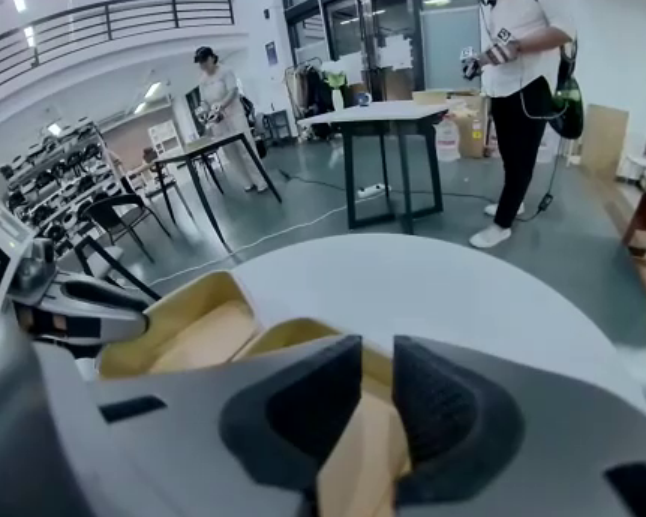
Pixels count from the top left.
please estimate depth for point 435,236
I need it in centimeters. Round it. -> 124 centimeters
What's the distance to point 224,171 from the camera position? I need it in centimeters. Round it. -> 386 centimeters
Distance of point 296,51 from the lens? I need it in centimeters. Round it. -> 337 centimeters
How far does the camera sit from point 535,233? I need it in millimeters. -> 990 millimeters
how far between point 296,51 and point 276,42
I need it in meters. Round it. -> 0.41 meters
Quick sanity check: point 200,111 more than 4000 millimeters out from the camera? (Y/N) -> N
